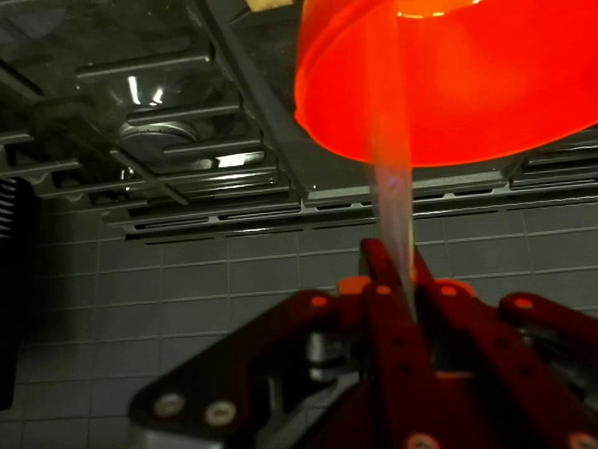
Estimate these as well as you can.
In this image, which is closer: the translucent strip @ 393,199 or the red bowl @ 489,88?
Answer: The translucent strip
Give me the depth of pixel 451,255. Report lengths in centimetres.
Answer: 57.8 centimetres
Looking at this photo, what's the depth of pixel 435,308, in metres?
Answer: 0.122 metres
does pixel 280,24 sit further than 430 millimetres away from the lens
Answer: No
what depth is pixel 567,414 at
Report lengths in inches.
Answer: 2.9 inches
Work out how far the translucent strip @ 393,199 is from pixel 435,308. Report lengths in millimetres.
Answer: 42 millimetres
